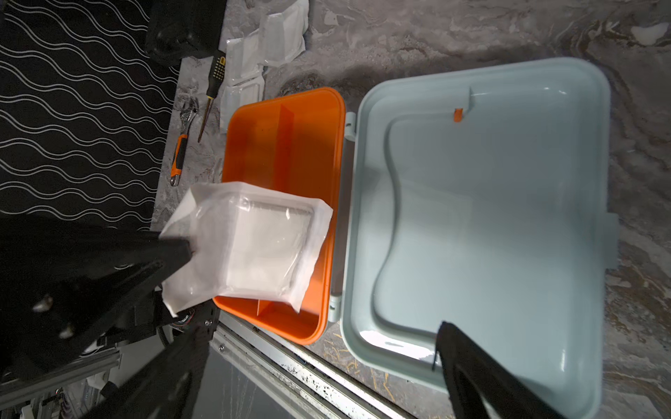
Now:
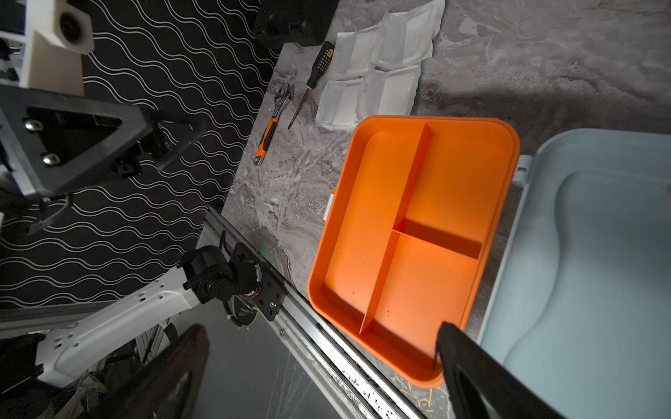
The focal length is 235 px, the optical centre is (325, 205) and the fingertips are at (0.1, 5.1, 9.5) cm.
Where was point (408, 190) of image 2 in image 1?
[279, 168]
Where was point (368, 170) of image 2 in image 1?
[247, 159]
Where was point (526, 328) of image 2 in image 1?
[379, 267]
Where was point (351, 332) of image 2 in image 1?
[253, 318]
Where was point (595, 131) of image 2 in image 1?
[393, 81]
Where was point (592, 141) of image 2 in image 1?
[397, 90]
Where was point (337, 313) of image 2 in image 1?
[241, 304]
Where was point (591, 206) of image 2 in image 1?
[408, 146]
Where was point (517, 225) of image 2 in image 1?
[355, 175]
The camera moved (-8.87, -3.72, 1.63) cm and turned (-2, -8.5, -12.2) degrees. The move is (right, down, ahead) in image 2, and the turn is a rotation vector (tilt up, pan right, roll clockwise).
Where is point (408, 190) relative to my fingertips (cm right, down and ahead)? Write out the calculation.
Match in image 1: (279, 168)
Lens distortion: small
Corrected for the turn = (279, 168) rotated by (2, 8.5, 12.2) degrees = (324, 155)
Parallax in x = 324 - 408 = -84 px
Pixels from centre = 324 - 325 = -1 px
Depth = (focal length · move right - pixels from centre · move ahead) / parallax = (235 · (-8.87) - (-1) · 1.63) / (-84) = (-2084.45 - (-1.63)) / (-84) = -2082.82 / (-84) = 24.8 cm
Right of the camera ≈ 8.8 cm
Down from the camera ≈ -1.4 cm
Offset = (right, down, depth) - fingertips = (8.8, -1.4, 24.8) - (0.1, 5.1, 9.5) = (8.7, -6.5, 15.3) cm
Would closing now pinch that exact spot? no
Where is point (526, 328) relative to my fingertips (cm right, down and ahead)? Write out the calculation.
Match in image 1: (379, 267)
Lens distortion: small
Corrected for the turn = (379, 267) rotated by (2, 8.5, 12.2) degrees = (402, 275)
Parallax in x = 402 - 526 = -124 px
Pixels from centre = 402 - 325 = 77 px
Depth = (focal length · move right - pixels from centre · move ahead) / parallax = (235 · (-8.87) - 77 · 1.63) / (-124) = (-2084.45 - 125.51) / (-124) = -2209.96 / (-124) = 17.8 cm
Right of the camera ≈ 15.3 cm
Down from the camera ≈ 8.7 cm
Offset = (right, down, depth) - fingertips = (15.3, 8.7, 17.8) - (0.1, 5.1, 9.5) = (15.2, 3.6, 8.3) cm
Would closing now pinch that exact spot? no
